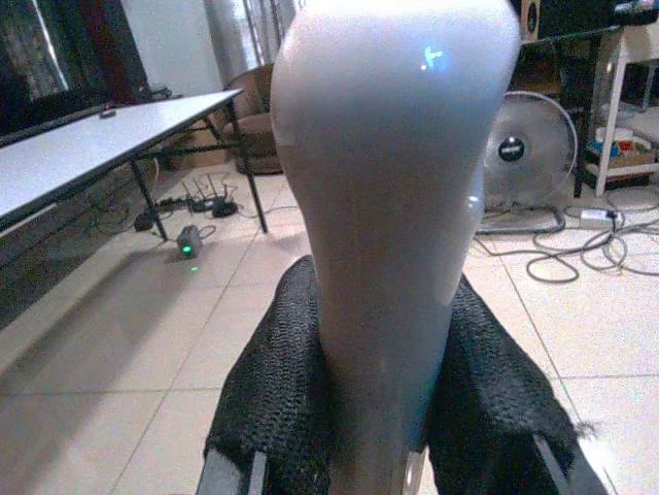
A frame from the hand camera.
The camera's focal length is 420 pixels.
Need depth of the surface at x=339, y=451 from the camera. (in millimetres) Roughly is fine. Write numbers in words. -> seventy-two millimetres
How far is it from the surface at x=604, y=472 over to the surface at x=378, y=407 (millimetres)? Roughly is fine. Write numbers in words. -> nine hundred ninety-six millimetres
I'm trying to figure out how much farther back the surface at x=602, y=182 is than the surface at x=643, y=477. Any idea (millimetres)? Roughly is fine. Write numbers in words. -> eight hundred two millimetres
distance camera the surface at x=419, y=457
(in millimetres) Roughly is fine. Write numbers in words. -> seventy-four millimetres
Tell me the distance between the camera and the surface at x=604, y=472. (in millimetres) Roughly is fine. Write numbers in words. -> eight hundred seven millimetres
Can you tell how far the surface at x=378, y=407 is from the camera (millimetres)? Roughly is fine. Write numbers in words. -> sixty-three millimetres
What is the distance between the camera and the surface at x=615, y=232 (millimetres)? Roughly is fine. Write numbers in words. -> one thousand four hundred thirty millimetres
